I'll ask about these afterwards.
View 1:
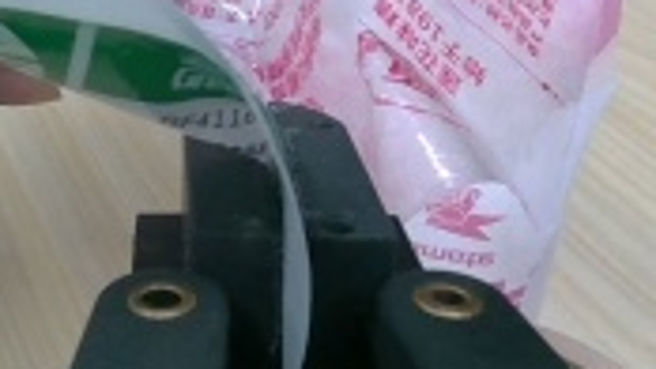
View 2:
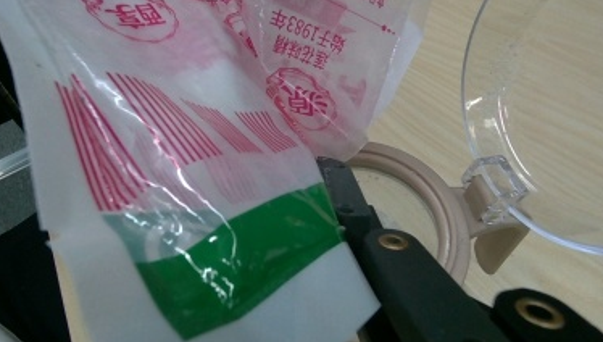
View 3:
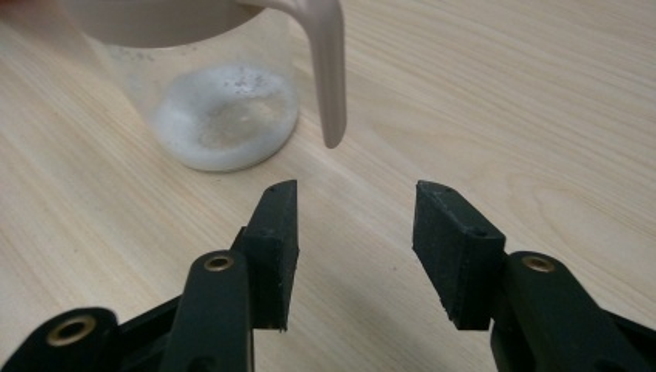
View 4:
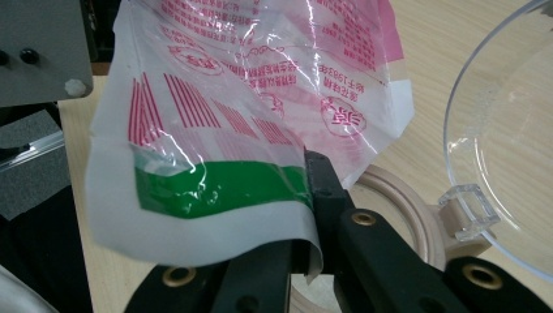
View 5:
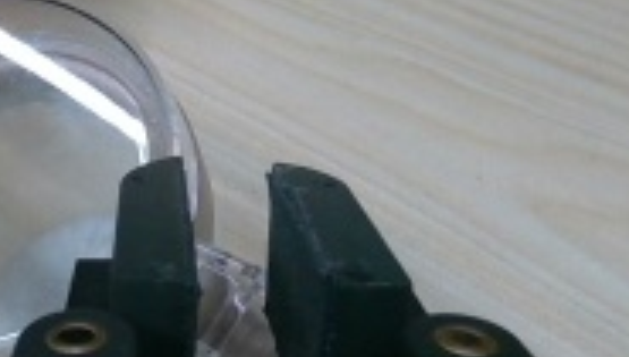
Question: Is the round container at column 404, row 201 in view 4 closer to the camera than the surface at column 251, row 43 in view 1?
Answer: Yes

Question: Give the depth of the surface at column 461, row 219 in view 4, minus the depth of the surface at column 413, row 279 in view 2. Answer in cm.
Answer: 4.8

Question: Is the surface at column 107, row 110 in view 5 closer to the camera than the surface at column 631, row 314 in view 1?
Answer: Yes

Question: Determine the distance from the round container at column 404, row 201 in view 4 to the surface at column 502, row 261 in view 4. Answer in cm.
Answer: 12.6

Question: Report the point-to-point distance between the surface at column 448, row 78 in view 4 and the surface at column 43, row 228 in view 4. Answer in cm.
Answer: 51.4

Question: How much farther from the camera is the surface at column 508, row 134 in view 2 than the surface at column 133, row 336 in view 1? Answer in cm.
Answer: 19.1

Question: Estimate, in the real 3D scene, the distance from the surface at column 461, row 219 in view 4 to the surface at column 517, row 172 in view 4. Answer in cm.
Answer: 17.0

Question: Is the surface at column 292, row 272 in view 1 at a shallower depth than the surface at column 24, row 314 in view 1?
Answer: Yes

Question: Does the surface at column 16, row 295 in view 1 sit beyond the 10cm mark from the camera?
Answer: Yes

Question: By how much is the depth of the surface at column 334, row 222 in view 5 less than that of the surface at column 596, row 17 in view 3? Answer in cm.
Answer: 15.0

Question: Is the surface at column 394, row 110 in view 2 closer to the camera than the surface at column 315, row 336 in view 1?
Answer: No

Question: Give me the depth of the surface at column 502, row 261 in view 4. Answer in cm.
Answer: 19.2

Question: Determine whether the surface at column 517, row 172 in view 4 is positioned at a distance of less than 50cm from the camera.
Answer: Yes

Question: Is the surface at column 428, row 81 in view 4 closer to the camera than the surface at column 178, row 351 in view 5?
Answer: No

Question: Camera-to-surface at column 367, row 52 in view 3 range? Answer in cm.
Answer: 22.1

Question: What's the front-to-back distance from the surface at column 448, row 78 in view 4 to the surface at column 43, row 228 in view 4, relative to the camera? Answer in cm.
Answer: 5.8

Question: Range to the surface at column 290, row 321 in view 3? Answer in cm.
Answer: 13.6

